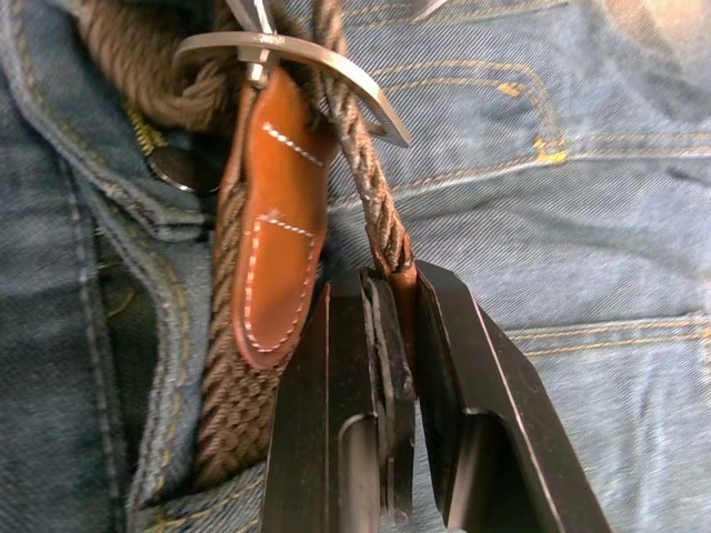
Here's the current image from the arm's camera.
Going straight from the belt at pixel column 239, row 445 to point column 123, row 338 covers 3.6 centimetres.
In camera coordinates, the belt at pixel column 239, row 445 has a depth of 8.9 centimetres.
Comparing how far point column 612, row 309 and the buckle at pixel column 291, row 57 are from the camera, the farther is point column 612, row 309.
